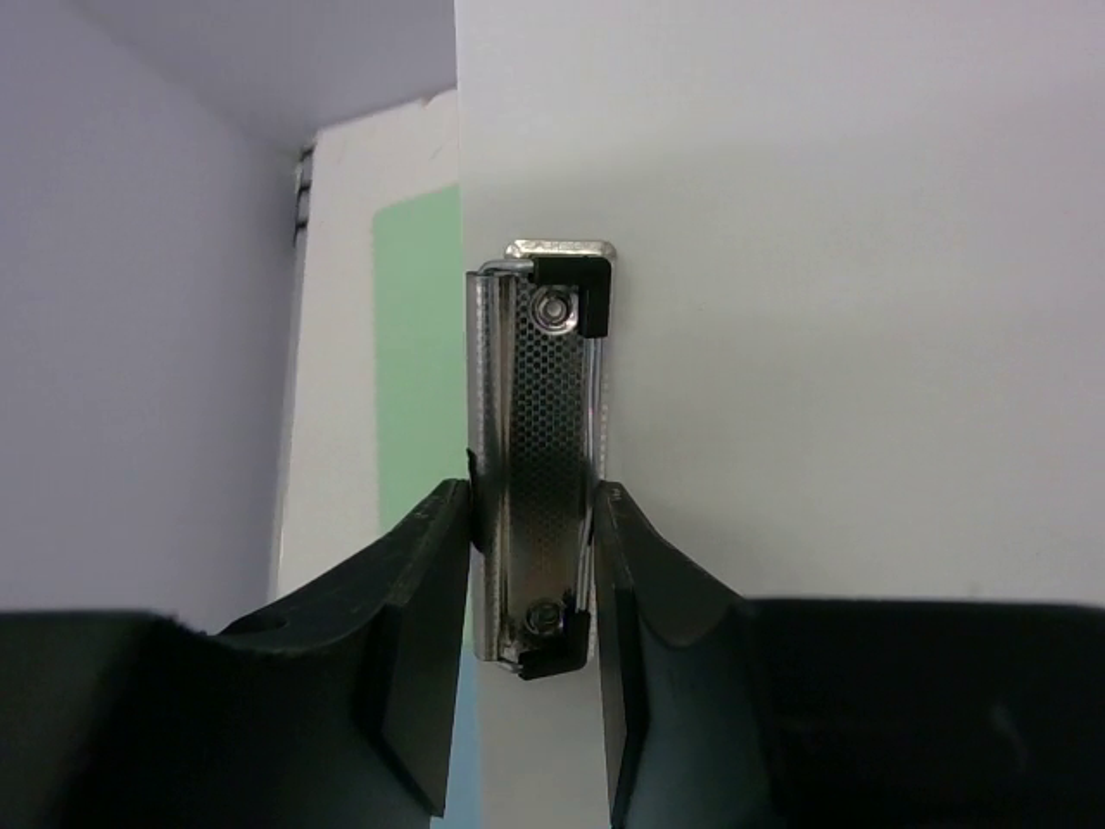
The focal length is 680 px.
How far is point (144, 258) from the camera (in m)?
0.389
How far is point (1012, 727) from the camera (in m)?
0.031
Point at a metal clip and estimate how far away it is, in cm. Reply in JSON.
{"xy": [539, 303], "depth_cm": 13.0}
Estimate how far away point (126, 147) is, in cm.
38.7
